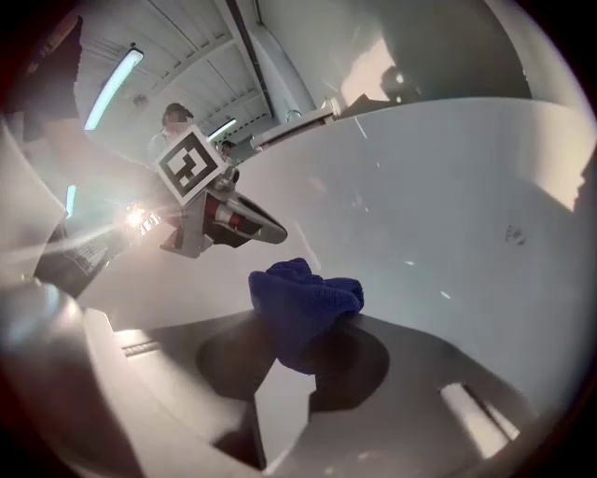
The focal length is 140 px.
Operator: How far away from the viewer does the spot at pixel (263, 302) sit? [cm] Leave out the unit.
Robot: 9.2
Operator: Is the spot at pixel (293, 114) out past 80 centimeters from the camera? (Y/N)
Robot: Y
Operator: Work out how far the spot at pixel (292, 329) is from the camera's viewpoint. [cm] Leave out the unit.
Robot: 8.0
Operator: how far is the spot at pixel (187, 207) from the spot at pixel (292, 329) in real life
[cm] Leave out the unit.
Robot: 15.8
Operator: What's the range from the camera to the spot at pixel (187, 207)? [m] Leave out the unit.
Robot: 0.132
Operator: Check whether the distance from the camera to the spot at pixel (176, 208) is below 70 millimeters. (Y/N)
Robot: N
